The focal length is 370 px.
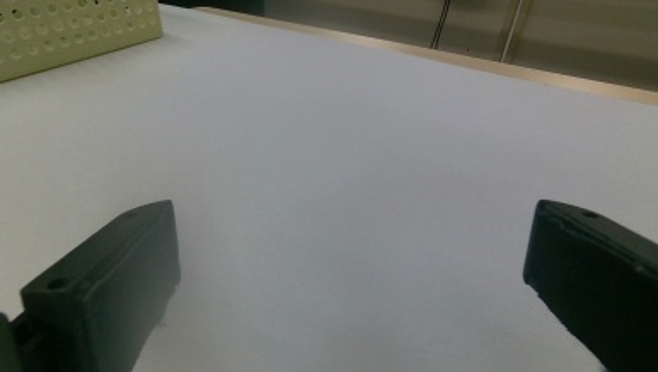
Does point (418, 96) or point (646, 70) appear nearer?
point (418, 96)

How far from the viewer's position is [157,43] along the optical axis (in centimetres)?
43.8

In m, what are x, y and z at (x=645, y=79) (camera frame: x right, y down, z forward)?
(1.021, -0.345, 1.229)

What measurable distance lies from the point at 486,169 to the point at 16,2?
421 millimetres

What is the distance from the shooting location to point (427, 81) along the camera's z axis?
0.362 meters

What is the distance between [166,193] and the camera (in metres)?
0.213

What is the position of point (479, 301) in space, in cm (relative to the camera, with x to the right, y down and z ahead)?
(6.7, 5.1, 16.5)

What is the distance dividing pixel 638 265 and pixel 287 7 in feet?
5.789

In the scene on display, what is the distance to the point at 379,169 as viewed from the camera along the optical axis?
0.240 meters

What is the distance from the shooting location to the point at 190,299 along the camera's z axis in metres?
0.159

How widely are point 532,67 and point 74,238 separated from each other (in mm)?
1525

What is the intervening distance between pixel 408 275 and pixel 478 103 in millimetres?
210

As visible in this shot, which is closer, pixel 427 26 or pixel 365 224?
pixel 365 224

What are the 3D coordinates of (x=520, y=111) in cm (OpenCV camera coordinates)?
(16.0, -6.2, 31.4)

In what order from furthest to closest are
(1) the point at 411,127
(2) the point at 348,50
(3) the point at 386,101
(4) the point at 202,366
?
1. (2) the point at 348,50
2. (3) the point at 386,101
3. (1) the point at 411,127
4. (4) the point at 202,366

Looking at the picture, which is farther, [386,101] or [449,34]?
[449,34]

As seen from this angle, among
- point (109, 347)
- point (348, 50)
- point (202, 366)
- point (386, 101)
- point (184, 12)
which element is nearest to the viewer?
point (109, 347)

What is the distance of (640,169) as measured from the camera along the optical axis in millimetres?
250

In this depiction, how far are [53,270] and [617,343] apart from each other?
10.2cm

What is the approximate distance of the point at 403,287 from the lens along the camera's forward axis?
0.169m

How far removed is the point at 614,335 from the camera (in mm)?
72

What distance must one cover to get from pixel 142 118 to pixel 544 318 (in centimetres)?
29.6

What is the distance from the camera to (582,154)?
0.865ft
